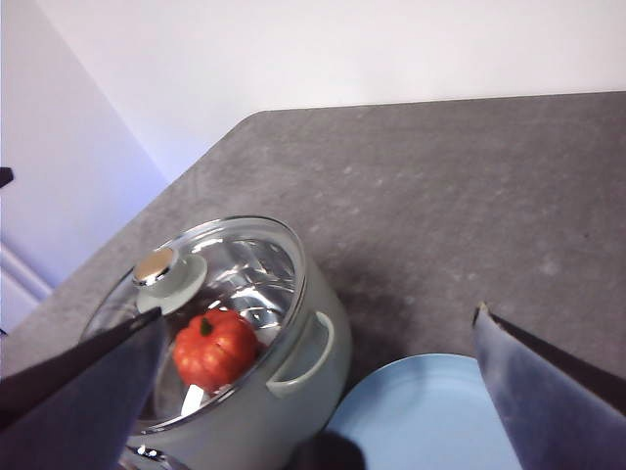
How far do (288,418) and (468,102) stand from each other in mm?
601

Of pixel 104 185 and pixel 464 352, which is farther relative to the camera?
pixel 104 185

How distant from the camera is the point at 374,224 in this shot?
608mm

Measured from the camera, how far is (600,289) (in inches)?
16.31

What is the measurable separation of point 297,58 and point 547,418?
2.973 ft

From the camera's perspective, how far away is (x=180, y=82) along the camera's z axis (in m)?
1.179

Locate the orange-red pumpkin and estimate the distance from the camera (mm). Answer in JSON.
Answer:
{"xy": [216, 347], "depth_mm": 411}

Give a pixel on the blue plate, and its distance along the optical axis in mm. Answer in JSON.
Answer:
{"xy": [430, 412], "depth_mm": 392}

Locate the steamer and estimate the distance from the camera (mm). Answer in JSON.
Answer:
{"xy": [298, 393], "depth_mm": 356}

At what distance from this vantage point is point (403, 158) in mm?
700

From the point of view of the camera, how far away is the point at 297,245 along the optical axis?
422 millimetres

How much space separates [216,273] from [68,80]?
112.4 cm

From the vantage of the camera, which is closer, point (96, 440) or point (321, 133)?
point (96, 440)

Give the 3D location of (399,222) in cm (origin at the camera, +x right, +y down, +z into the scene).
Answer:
(10.6, -1.5, 59.1)

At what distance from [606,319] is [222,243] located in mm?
384

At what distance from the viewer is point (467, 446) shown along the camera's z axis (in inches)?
14.20

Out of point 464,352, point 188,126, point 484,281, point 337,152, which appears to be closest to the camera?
point 464,352

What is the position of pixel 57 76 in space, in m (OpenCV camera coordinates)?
(-0.762, -0.454, 1.279)

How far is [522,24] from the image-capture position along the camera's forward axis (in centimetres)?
62.6

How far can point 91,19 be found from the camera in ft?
3.886
